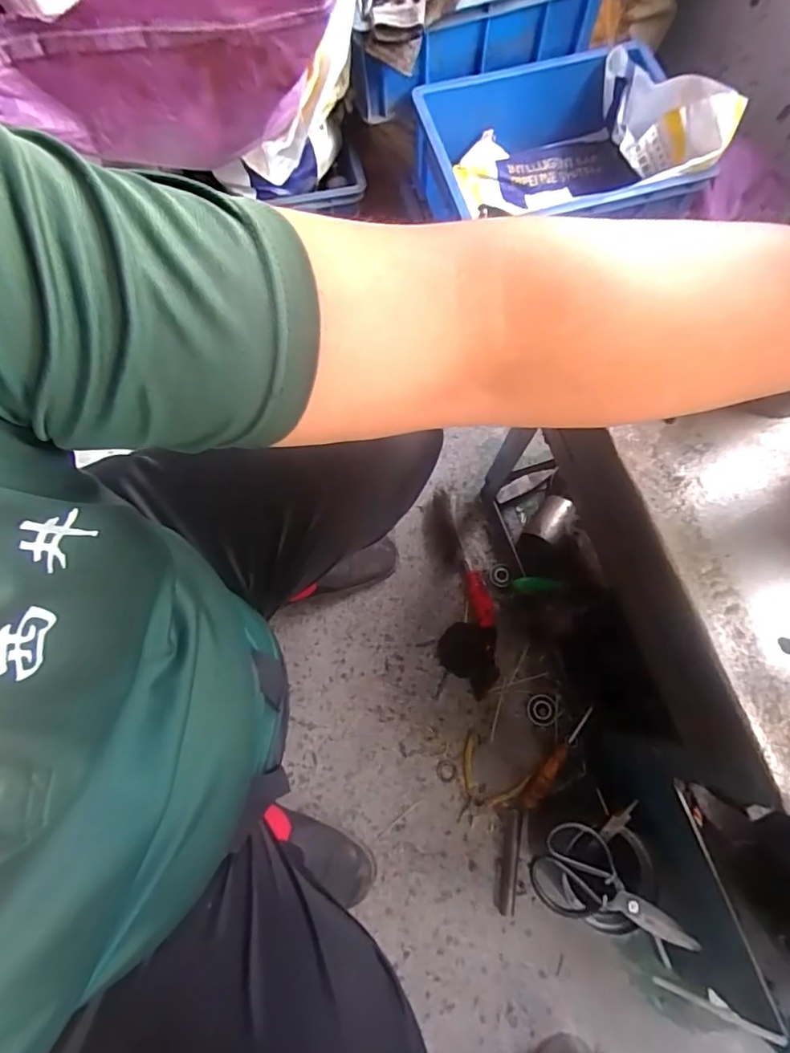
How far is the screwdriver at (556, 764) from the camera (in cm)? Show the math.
Edge pixels: (591, 705), (528, 809)
True size parallel to the image plane ≈ 18.4 cm
Size in the image = √((591 − 528)² + (809 − 705)²) = 122 px
Focal length ≈ 540 px
Depth = focal length × true size ÷ size in the image = 540 × 18.4 ÷ 122 = 81.4 cm
